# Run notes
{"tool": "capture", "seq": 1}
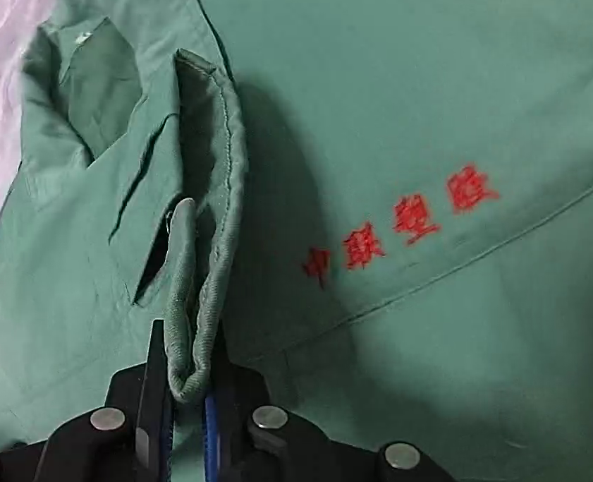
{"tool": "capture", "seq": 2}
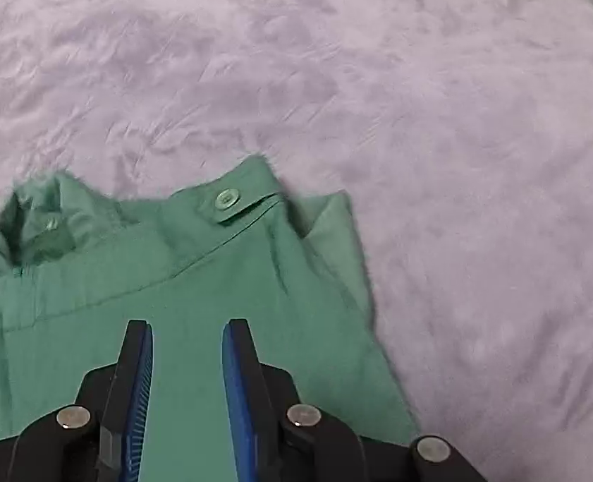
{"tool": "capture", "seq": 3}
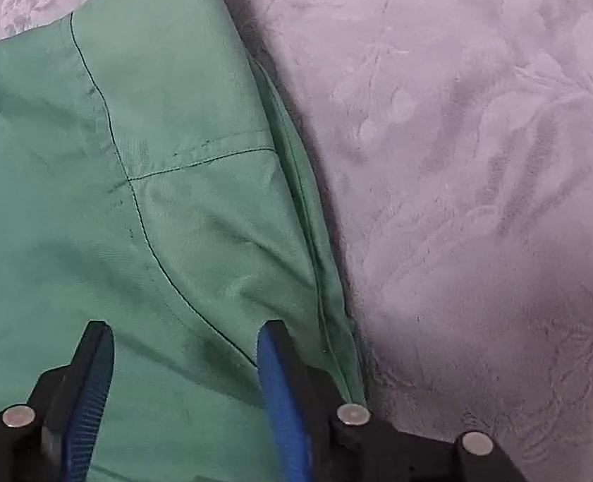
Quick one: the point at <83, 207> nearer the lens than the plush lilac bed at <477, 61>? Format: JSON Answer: {"answer": false}
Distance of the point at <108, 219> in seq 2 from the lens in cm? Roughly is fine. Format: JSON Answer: {"answer_cm": 31}
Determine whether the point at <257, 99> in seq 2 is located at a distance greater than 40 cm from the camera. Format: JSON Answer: {"answer": false}
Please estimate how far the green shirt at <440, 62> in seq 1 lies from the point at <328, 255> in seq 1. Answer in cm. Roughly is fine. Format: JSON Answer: {"answer_cm": 7}
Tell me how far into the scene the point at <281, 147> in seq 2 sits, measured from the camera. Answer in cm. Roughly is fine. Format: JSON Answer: {"answer_cm": 31}
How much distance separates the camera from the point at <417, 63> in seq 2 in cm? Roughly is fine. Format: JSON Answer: {"answer_cm": 29}
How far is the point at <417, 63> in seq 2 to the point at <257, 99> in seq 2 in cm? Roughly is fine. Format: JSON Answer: {"answer_cm": 13}
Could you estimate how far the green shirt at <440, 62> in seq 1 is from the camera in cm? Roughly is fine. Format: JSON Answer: {"answer_cm": 12}
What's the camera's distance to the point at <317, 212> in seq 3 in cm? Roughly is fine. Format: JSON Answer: {"answer_cm": 18}
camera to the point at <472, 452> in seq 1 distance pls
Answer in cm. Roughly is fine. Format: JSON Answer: {"answer_cm": 11}
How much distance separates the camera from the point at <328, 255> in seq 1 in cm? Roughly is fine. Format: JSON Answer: {"answer_cm": 14}
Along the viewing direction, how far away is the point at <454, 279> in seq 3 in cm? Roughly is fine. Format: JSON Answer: {"answer_cm": 17}
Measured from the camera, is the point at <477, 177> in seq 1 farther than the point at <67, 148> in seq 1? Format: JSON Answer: {"answer": false}
